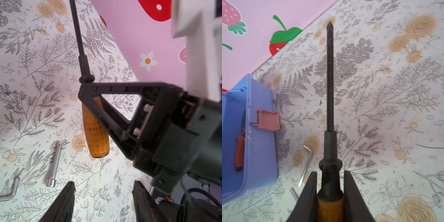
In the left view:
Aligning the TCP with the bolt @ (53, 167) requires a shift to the left.
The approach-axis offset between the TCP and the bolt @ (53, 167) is 8.9 centimetres.
